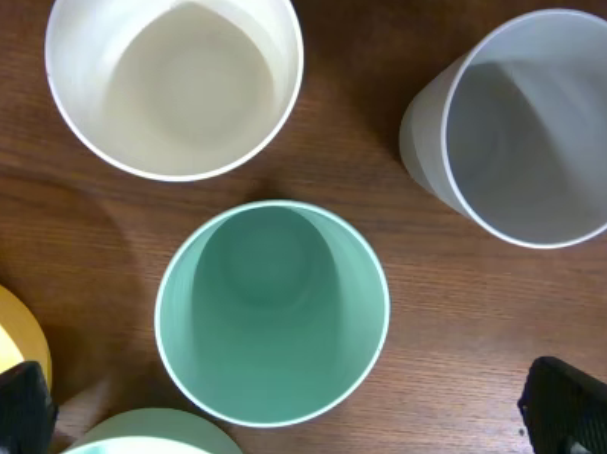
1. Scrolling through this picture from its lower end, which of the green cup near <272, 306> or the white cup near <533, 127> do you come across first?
the green cup
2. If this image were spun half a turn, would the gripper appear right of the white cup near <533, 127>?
yes
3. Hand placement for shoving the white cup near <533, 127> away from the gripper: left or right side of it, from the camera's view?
left
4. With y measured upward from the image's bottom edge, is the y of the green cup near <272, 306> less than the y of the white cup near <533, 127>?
yes
